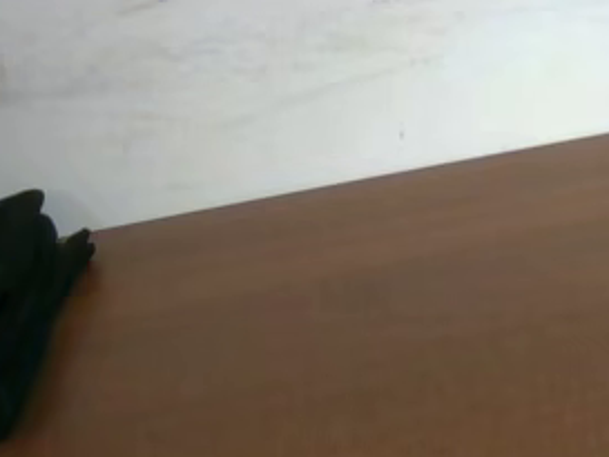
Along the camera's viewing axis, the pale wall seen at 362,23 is 58.3 cm out.
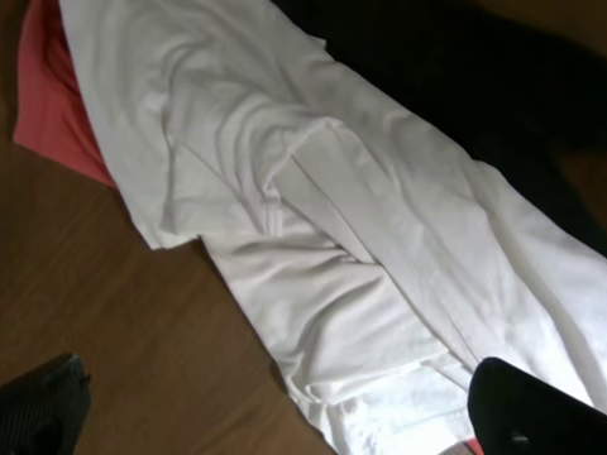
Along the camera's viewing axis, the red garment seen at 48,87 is 27.1 cm out.
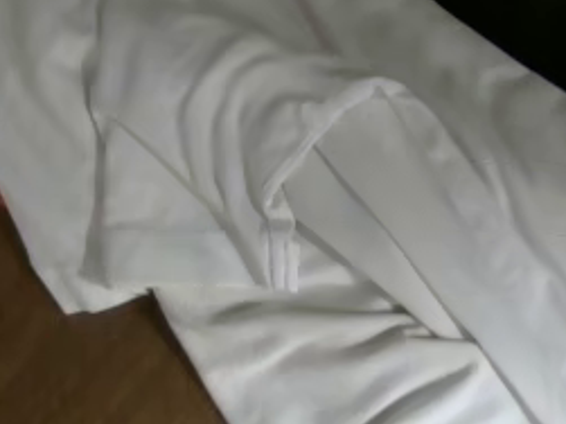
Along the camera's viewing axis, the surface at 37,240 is 28.8 cm out.
